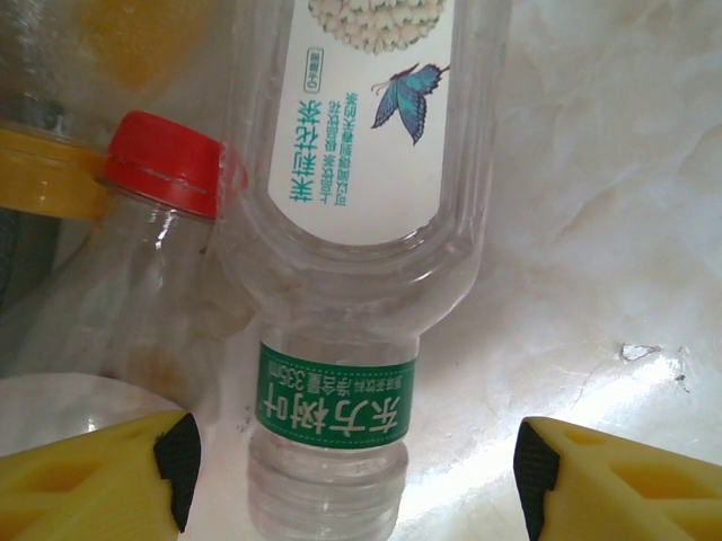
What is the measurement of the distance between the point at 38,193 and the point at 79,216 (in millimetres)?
11

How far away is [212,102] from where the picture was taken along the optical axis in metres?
0.139

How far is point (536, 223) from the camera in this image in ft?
0.451

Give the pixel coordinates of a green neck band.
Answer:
[336, 397]

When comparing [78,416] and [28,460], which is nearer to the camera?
[28,460]

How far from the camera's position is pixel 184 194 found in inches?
3.93

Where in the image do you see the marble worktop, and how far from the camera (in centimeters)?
[598,281], 13.8 centimeters

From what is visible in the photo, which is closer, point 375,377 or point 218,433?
point 375,377

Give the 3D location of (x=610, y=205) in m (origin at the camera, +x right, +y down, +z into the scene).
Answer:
(0.080, -0.021, 0.136)

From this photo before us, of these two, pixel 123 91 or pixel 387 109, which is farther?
pixel 123 91

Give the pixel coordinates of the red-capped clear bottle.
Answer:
(137, 281)

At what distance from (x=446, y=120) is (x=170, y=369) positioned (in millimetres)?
117

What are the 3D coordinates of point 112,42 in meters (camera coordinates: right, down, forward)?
(-0.076, -0.073, 0.139)

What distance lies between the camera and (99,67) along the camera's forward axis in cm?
13.9

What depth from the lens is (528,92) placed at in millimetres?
135

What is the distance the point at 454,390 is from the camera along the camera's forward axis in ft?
0.466

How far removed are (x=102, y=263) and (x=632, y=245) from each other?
0.551 ft

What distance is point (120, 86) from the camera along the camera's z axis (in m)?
0.140

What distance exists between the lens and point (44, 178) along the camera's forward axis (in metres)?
0.101

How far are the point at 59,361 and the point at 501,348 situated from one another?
145 millimetres
